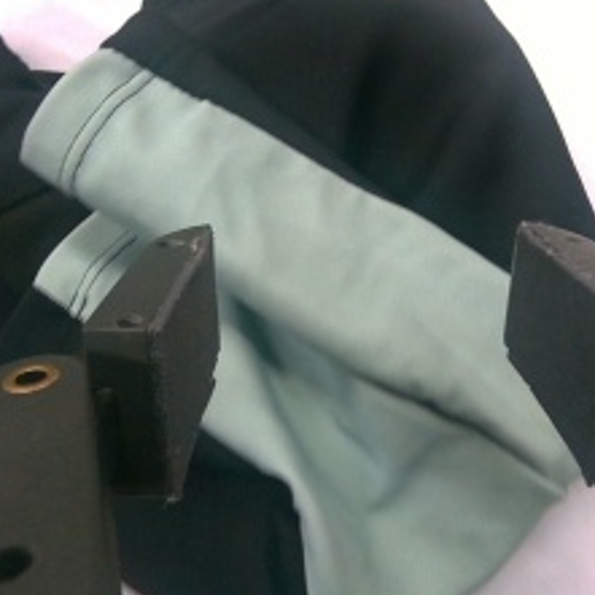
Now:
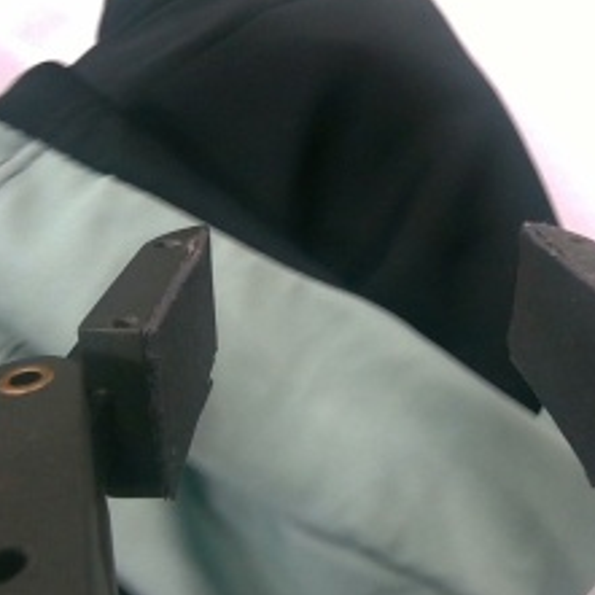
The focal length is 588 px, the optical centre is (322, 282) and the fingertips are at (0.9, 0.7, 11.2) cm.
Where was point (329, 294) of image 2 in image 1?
[386, 206]
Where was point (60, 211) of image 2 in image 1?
[171, 125]
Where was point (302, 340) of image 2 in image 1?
[367, 238]
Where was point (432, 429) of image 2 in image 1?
[474, 314]
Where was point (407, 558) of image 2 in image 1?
[462, 407]
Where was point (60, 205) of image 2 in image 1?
[171, 121]
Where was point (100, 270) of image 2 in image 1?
[207, 172]
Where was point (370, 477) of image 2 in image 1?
[429, 344]
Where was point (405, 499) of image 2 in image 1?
[457, 361]
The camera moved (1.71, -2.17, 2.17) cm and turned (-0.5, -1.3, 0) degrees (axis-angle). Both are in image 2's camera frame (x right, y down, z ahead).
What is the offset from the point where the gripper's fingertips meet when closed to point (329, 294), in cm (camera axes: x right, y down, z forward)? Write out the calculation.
Match in image 1: (386, 206)
Lens distortion: small
With the camera's turn undone = (386, 206) rotated by (0.5, 1.3, 0) degrees = (400, 201)
Disparity in y = 201 - 294 = -93 px
Pixels from centre = 201 - 282 = -81 px
Depth = (focal length · move down - pixels from centre · move ahead) / disparity = (588 · (-2.17) - (-81) · 2.17) / (-93) = (-1275.96 - (-175.77)) / (-93) = -1100.19 / (-93) = 11.8 cm
Right of the camera = (x - centre x) · depth / focal length = (329 - 322) · 11.8 / 588 = 0.1 cm
Down from the camera = (y - centre y) · depth / focal length = (294 - 282) · 11.8 / 588 = 0.2 cm
From the fingertips = (right, down, depth) - fingertips = (0.1, 0.2, 11.8) - (0.9, 0.7, 11.2) = (-0.8, -0.5, 0.6) cm
Between the fingers? maybe
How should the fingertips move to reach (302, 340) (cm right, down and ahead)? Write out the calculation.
Match in image 1: (367, 238)
Lens distortion: small
With the camera's turn undone = (367, 238) rotated by (0.5, 1.3, 0) degrees = (380, 233)
Disparity in y = 233 - 340 = -107 px
Pixels from centre = 233 - 282 = -49 px
Depth = (focal length · move down - pixels from centre · move ahead) / disparity = (588 · (-2.17) - (-49) · 2.17) / (-107) = (-1275.96 - (-106.33)) / (-107) = -1169.63 / (-107) = 10.9 cm
Right of the camera = (x - centre x) · depth / focal length = (302 - 322) · 10.9 / 588 = -0.4 cm
Down from the camera = (y - centre y) · depth / focal length = (340 - 282) · 10.9 / 588 = 1.1 cm
From the fingertips = (right, down, depth) - fingertips = (-0.4, 1.1, 10.9) - (0.9, 0.7, 11.2) = (-1.3, 0.4, -0.3) cm
Between the fingers? yes
